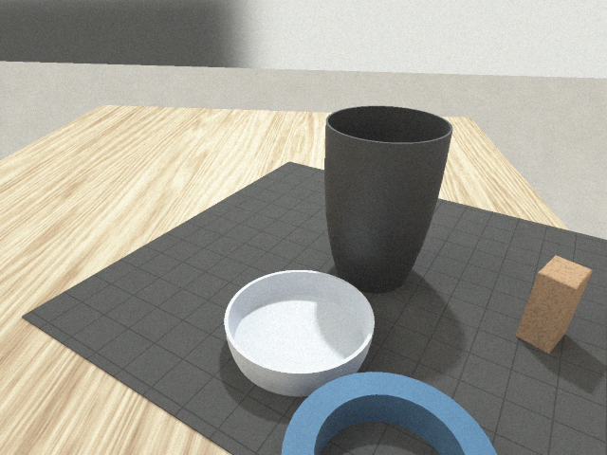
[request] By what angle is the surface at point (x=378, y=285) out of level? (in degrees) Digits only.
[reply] 74
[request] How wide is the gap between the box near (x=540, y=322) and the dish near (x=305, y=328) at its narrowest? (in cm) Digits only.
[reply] 10.9
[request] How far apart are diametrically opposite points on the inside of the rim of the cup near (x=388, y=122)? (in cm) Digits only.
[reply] 8.9
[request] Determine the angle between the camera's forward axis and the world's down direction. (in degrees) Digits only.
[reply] 59
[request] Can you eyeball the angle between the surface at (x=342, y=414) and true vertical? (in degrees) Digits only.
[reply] 0
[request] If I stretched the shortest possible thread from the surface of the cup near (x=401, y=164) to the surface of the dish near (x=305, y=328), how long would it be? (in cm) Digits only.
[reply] 1.7
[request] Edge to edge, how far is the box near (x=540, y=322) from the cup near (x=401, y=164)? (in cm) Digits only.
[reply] 8.1
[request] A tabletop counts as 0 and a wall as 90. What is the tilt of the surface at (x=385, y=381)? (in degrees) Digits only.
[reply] 0
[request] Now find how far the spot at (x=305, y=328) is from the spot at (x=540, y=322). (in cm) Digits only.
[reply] 16.5
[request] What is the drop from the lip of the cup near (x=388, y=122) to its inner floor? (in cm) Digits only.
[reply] 13.3
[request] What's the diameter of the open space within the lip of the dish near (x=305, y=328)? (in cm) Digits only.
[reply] 9.9
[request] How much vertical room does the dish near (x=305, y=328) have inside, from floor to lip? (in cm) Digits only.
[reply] 2.1
